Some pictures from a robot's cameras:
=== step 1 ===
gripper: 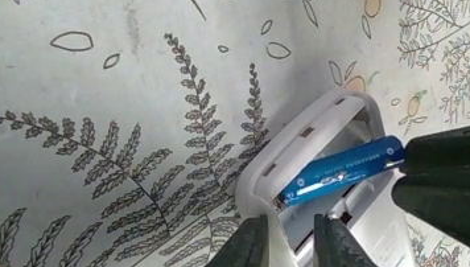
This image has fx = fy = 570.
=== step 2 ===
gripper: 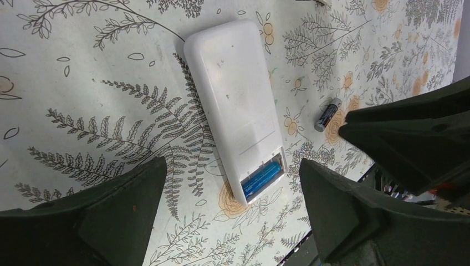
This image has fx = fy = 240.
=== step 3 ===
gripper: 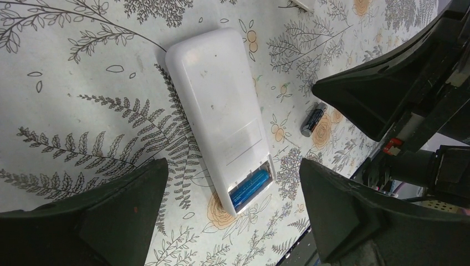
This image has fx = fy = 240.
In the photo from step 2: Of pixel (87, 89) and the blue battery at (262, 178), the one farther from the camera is the blue battery at (262, 178).
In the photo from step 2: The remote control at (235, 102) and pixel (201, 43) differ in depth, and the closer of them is pixel (201, 43).
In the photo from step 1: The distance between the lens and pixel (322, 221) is 13.4 cm.
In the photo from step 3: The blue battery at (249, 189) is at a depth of 19.2 cm.
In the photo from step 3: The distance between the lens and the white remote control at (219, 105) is 15.2 cm.
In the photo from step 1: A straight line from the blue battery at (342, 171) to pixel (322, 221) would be 2.9 cm long.
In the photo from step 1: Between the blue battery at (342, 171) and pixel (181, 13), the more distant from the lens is the blue battery at (342, 171).
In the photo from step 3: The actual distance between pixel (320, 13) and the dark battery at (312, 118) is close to 10.6 cm.
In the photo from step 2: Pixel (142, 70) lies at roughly 13.5 cm from the camera.
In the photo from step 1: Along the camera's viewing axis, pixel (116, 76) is 12.4 cm out.
